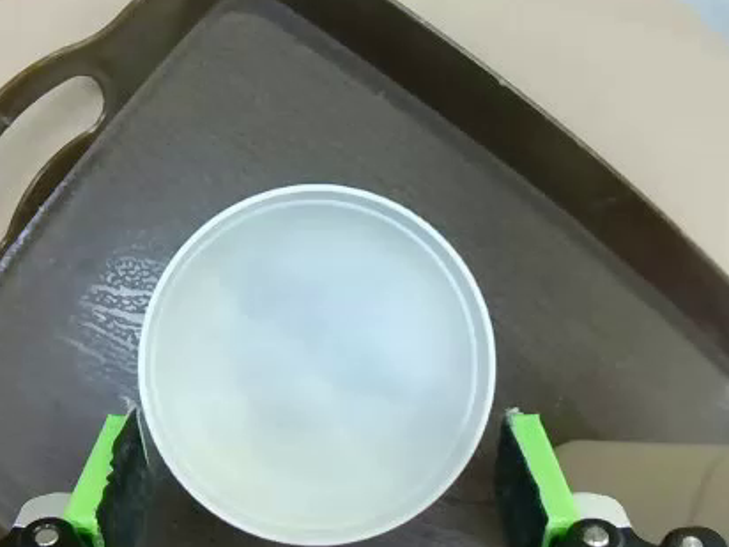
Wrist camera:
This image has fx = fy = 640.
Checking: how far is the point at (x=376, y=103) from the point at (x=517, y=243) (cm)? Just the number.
8.5
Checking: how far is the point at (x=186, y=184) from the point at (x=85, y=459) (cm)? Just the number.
11.5
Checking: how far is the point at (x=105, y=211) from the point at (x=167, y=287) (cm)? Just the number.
6.8
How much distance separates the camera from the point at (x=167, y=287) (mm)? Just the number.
192
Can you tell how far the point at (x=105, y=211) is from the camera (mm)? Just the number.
238
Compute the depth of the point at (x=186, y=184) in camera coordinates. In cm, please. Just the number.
24.6
